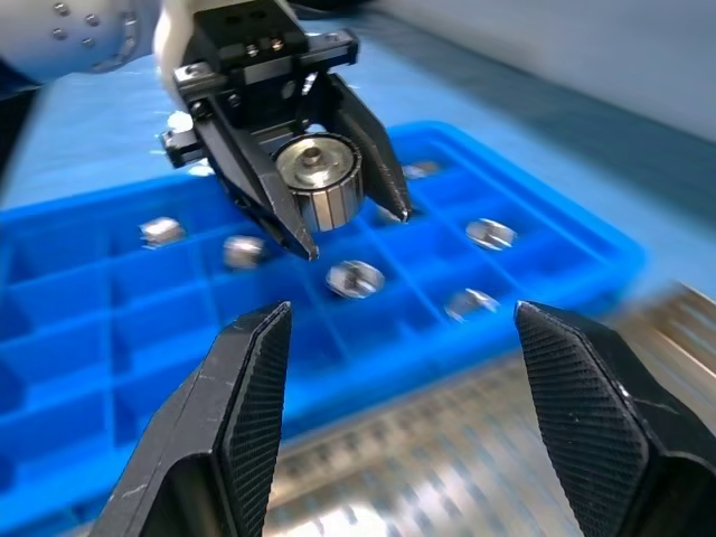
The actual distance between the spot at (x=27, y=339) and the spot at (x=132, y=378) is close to 6.6 centimetres.
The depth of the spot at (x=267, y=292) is 26.8 centimetres.
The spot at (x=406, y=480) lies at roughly 20.8 centimetres from the camera.
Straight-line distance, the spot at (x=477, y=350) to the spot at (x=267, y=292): 12.7 centimetres.
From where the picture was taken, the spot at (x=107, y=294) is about 26.7 centimetres away.
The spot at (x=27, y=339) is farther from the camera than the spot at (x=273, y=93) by 3.8 centimetres.
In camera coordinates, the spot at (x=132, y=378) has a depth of 20.9 centimetres.
